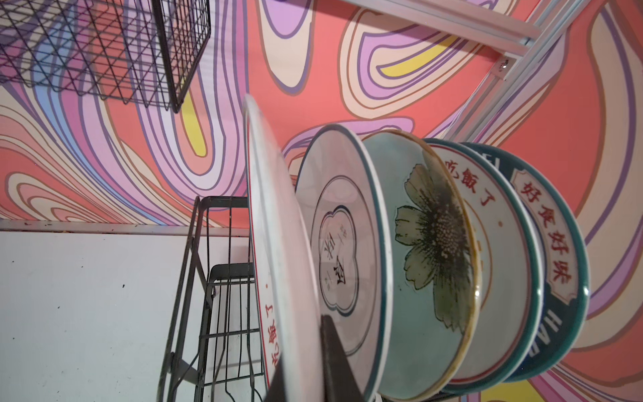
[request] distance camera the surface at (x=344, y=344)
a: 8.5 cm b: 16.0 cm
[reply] b
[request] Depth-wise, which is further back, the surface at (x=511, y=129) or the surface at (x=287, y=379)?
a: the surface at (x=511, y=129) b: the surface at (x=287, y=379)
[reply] a
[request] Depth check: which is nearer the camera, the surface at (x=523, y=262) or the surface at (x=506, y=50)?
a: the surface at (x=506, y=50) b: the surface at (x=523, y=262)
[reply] b
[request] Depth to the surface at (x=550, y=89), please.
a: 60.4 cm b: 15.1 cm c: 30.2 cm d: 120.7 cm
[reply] c
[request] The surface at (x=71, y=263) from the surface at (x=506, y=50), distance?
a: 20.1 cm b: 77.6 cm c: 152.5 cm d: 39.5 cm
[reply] b
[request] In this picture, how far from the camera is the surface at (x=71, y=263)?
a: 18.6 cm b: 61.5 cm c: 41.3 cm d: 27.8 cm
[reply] c
